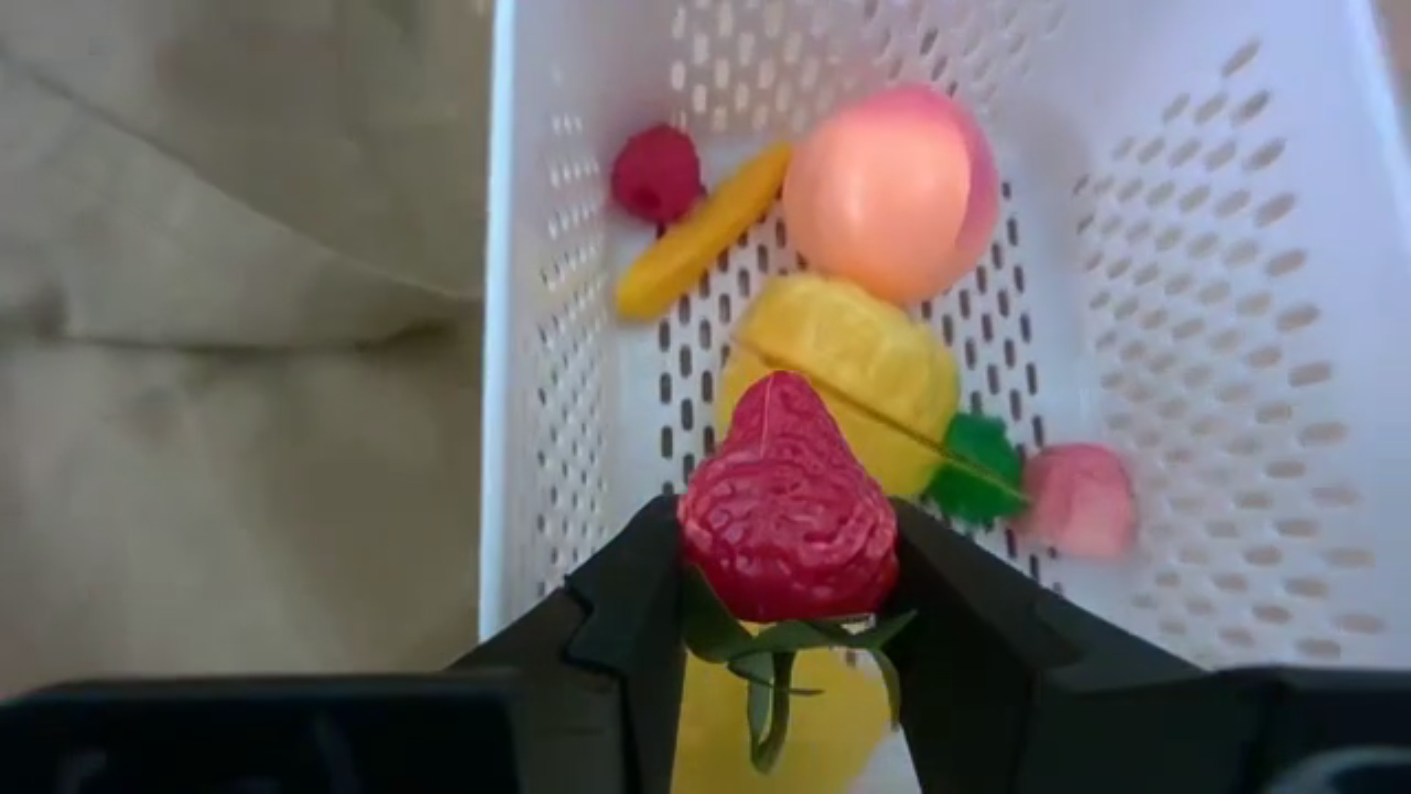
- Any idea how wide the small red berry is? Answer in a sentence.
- From the image, the width of the small red berry is estimated at 25 millimetres.
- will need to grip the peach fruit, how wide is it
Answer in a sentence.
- The span of the peach fruit from edge to edge is 49 millimetres.
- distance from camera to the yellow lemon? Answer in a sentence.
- The depth at the yellow lemon is 147 millimetres.
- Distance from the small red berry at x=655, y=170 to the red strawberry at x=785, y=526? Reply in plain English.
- Straight-line distance, the red strawberry to the small red berry: 131 millimetres.
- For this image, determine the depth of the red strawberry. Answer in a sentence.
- The red strawberry appears at a camera distance of 86 millimetres.
